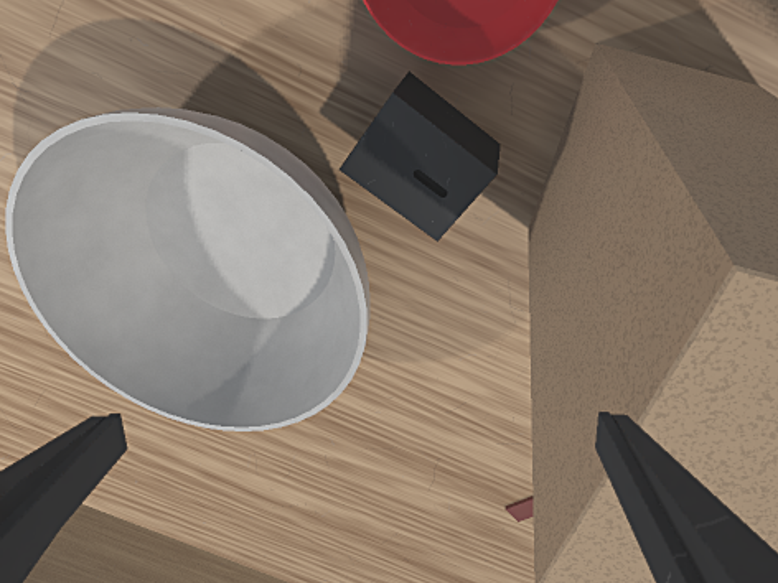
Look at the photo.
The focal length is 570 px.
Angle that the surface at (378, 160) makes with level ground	0°
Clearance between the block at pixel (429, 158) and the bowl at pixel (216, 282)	1.3 cm
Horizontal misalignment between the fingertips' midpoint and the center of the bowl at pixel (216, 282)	20.8 cm
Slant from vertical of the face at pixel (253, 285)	90°
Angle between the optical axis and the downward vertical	35°
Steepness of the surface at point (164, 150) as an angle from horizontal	49°
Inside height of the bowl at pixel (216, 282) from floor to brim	8.0 cm
